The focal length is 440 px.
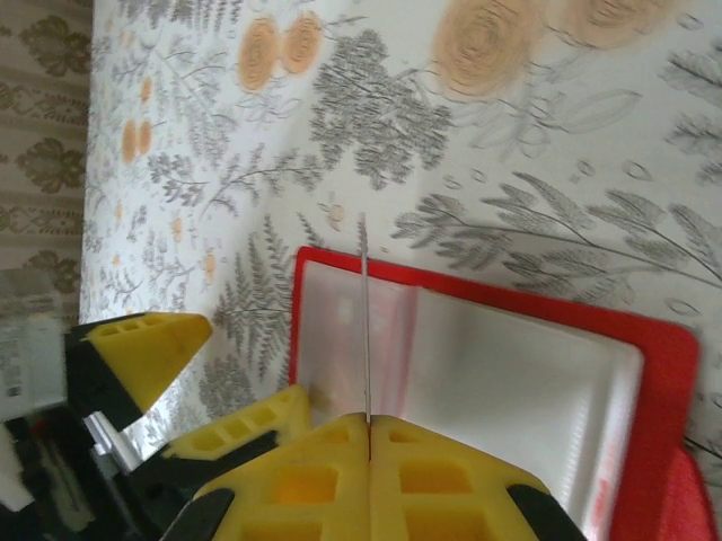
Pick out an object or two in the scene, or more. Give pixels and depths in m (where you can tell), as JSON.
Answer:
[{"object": "open card holder", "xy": [666, 373], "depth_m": 0.109}, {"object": "credit card", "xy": [367, 317]}]

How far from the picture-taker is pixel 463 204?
0.504 ft

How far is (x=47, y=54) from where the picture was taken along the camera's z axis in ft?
1.706

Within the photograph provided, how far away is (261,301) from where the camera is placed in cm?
24.5

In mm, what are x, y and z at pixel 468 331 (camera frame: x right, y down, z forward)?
(35, 21, 147)

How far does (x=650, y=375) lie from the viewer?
112 mm

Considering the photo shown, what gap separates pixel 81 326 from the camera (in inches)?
9.40

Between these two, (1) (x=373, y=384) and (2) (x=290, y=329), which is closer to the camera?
(1) (x=373, y=384)

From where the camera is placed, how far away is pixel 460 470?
7.0 centimetres

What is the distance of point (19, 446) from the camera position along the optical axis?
16.9 centimetres

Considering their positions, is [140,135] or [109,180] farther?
[109,180]

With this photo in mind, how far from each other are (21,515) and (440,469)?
164 mm

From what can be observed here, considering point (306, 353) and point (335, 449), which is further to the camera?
point (306, 353)

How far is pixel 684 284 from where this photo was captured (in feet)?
0.358

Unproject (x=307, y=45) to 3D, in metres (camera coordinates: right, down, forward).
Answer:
(-0.028, -0.110, 0.214)

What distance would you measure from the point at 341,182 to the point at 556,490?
0.466ft

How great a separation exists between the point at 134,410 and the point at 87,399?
2.7cm

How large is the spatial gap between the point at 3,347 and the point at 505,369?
155mm
